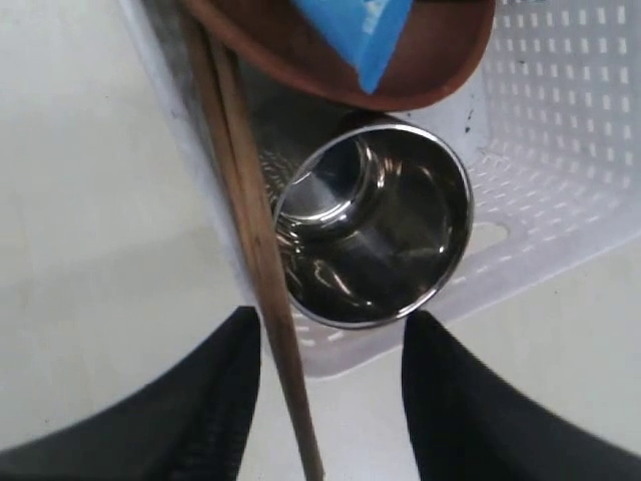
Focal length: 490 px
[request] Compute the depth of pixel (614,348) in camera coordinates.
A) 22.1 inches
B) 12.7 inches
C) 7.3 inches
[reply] B) 12.7 inches
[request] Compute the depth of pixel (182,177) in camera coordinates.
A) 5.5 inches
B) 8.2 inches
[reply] B) 8.2 inches
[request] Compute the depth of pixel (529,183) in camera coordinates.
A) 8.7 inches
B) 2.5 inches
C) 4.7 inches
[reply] A) 8.7 inches
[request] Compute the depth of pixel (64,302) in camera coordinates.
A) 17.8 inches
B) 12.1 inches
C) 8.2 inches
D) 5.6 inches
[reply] C) 8.2 inches
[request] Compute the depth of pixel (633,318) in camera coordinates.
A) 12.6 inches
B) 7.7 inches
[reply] A) 12.6 inches
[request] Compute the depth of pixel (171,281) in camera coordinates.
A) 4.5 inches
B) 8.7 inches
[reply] B) 8.7 inches
